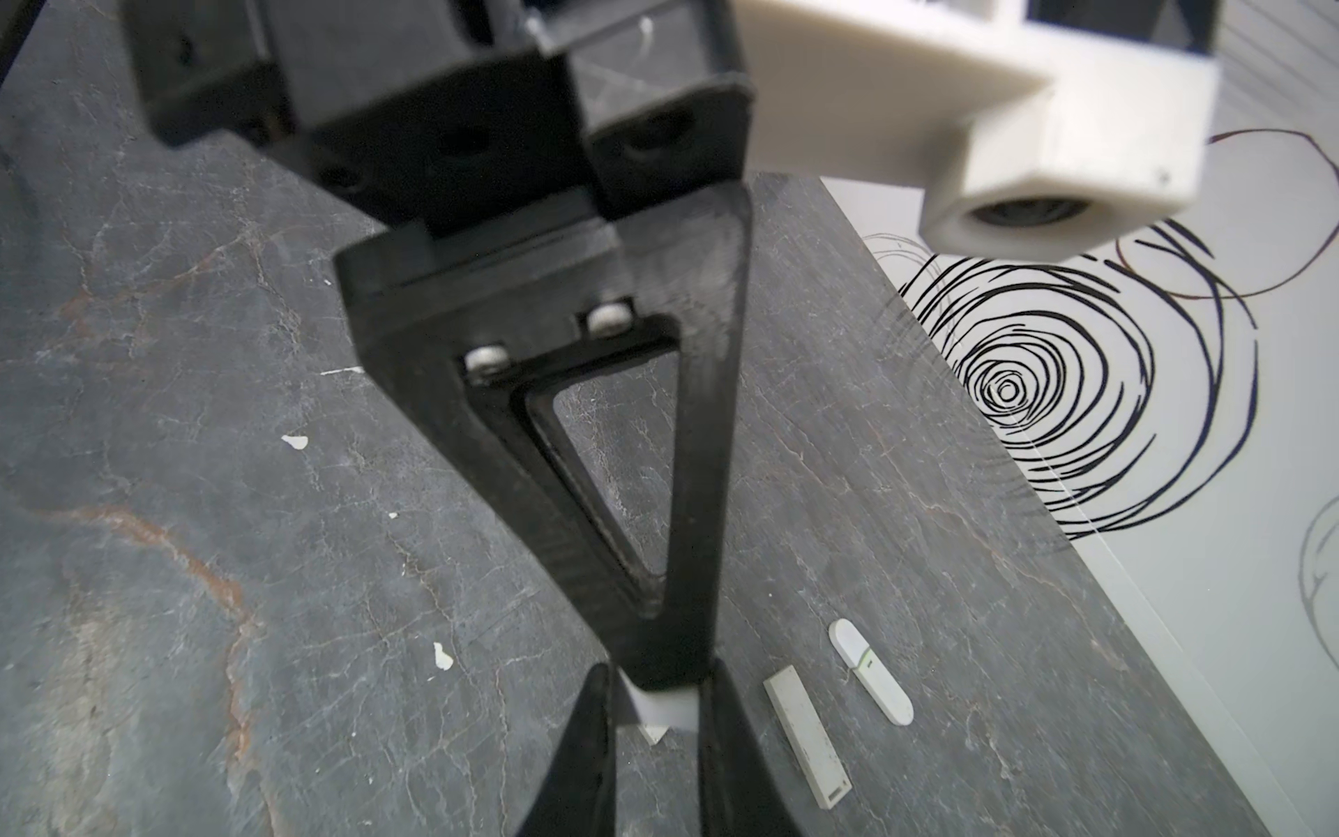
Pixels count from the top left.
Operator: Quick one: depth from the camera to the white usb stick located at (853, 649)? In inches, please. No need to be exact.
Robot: Around 11 inches
